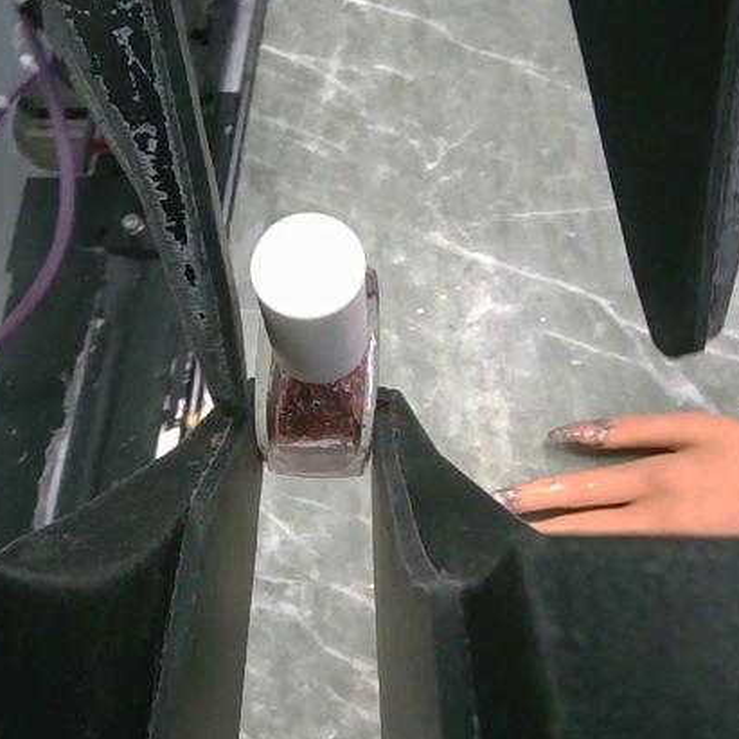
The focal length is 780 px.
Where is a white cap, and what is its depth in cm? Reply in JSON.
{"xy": [310, 256], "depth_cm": 10.5}
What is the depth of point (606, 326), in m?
0.431
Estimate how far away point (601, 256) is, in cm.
44.6
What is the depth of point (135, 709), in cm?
6.1
